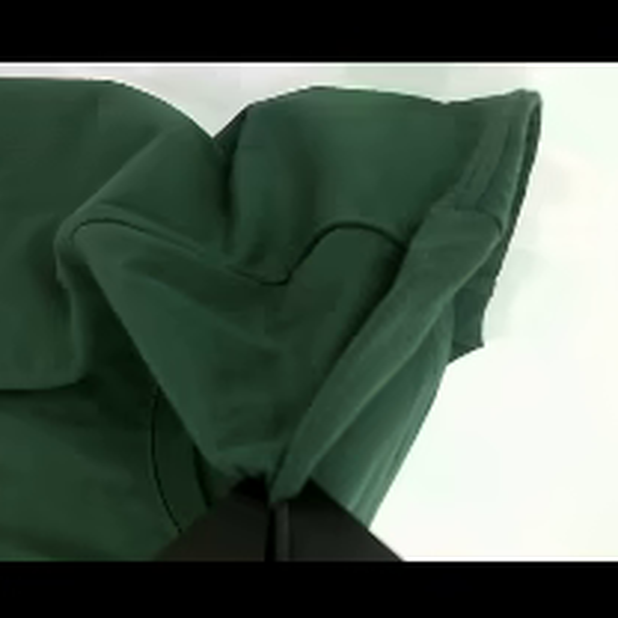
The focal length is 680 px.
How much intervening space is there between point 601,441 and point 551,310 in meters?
0.060

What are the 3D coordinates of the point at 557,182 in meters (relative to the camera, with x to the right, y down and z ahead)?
(0.094, -0.048, 0.269)

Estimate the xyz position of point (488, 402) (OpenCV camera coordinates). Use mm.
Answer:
(77, 40, 295)

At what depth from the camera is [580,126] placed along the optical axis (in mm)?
262

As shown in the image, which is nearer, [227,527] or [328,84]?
[227,527]

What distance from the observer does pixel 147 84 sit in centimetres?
29.2

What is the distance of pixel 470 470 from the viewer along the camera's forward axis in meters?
0.305

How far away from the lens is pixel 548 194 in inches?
10.64

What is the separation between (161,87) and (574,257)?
182mm

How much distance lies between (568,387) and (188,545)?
201mm

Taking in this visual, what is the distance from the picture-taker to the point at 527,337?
28.5 cm

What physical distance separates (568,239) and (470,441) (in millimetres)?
94

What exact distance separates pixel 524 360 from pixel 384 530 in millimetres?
105

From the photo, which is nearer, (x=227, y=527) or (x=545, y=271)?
(x=227, y=527)

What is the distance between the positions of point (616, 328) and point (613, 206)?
1.88 inches

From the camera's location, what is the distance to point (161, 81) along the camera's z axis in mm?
290

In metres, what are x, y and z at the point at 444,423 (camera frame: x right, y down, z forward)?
(0.059, 0.051, 0.302)

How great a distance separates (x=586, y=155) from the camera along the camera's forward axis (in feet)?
0.867

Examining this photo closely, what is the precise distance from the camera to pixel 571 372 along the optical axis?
285mm

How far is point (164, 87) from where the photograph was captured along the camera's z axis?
0.953ft
